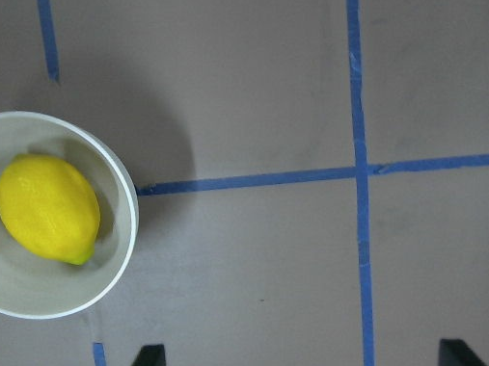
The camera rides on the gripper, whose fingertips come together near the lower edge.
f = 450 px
Input: How far left or right of the fingertips is the bowl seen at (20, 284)? Answer in a sentence.
Output: It's 8.1 in to the left.
